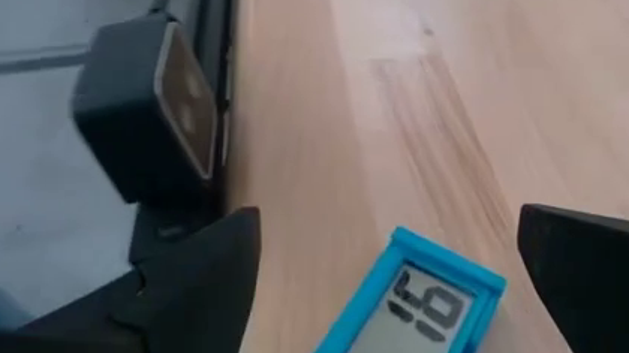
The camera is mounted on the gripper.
> Which is further off, point x=306, y=352 or point x=523, y=192?
a. point x=306, y=352
b. point x=523, y=192
b
> Compute the depth of point x=396, y=237 in camera coordinates.
a. 0.144 m
b. 0.250 m
c. 0.048 m
d. 0.083 m
a
> Which is the far one, point x=367, y=295 or point x=448, y=109?
a. point x=367, y=295
b. point x=448, y=109
b
> I'd like the distance from the camera to point x=438, y=298.
a. 0.135 m
b. 0.202 m
a
> depth from camera for point x=168, y=147
a. 0.239 m
b. 0.058 m
c. 0.150 m
d. 0.094 m
c
> Now find how far point x=306, y=352 is from point x=168, y=147.
a. 0.073 m
b. 0.104 m
a
